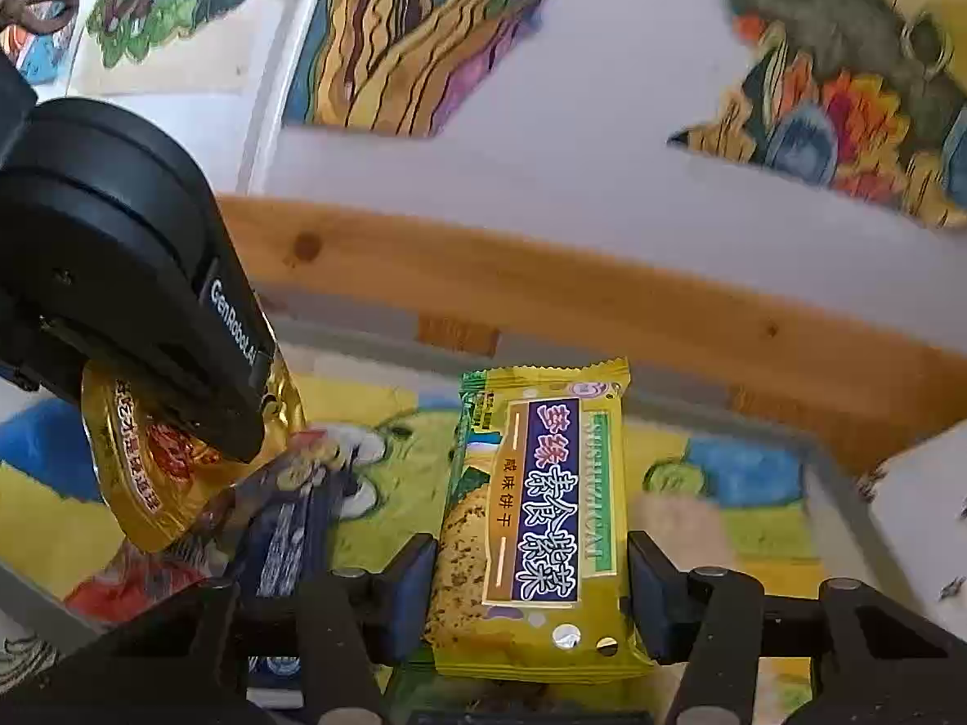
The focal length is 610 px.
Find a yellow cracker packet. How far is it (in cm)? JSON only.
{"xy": [530, 584], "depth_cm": 13.3}
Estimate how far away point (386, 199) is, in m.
0.42
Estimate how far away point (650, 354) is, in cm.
34.2
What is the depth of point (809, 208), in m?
0.37
